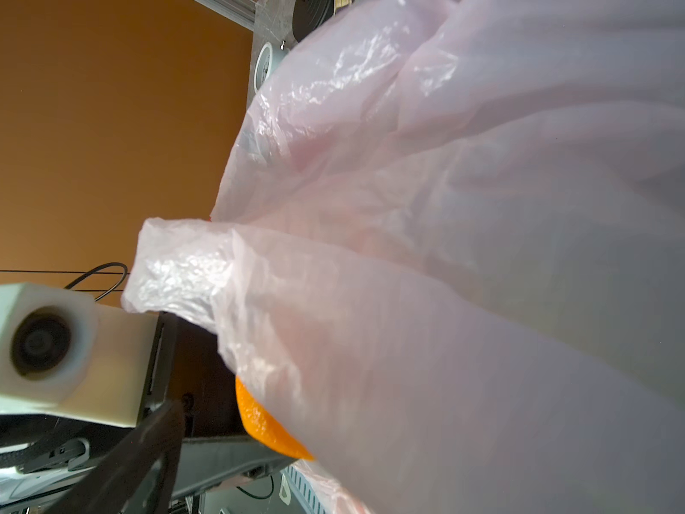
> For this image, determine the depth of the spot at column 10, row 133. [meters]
roughly 0.445 m
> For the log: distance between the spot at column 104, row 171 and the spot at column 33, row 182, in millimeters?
roughly 114 mm
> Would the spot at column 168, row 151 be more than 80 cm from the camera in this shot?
no
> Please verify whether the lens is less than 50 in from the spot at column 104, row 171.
yes
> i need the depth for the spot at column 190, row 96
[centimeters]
roughly 62.6 cm
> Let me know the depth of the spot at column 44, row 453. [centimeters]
roughly 14.2 cm
